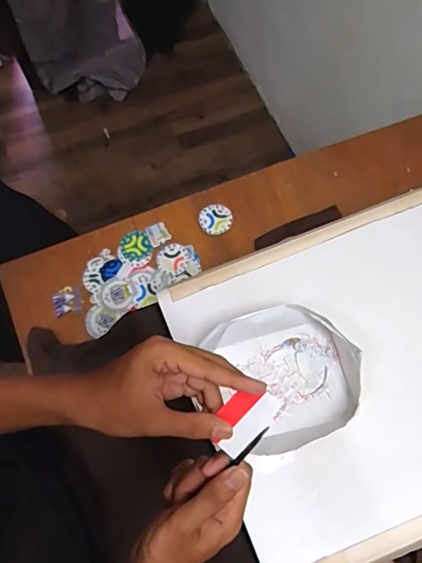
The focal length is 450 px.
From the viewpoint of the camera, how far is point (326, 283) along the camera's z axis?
0.607 metres

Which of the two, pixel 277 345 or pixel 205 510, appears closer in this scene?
pixel 205 510

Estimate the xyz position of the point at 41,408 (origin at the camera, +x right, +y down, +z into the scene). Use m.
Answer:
(-0.139, 0.104, 0.365)

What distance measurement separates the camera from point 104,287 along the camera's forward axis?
0.769 metres

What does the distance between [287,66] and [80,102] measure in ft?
2.832

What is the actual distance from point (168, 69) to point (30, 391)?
1878mm

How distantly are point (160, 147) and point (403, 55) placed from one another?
3.538 ft

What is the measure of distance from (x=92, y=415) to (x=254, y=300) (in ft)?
0.970

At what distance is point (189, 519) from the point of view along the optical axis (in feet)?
1.129

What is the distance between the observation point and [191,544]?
34.3 cm

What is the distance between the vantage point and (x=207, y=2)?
6.907 ft

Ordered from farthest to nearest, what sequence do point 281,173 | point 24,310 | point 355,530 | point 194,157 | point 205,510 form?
point 194,157 > point 281,173 > point 24,310 > point 355,530 > point 205,510

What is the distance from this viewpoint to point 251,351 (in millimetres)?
559

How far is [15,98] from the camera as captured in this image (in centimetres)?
190.5

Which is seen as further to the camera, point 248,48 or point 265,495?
point 248,48

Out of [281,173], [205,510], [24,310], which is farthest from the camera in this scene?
[281,173]

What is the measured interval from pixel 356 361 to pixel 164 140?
1.517 metres

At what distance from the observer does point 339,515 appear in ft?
1.643

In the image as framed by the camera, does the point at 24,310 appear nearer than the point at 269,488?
No

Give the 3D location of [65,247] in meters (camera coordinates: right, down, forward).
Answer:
(-0.251, -0.057, 0.792)

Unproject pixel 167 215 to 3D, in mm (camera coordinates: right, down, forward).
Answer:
(-77, -115, 816)

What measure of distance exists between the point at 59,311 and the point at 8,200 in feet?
3.376

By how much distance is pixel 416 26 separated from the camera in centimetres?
189.1
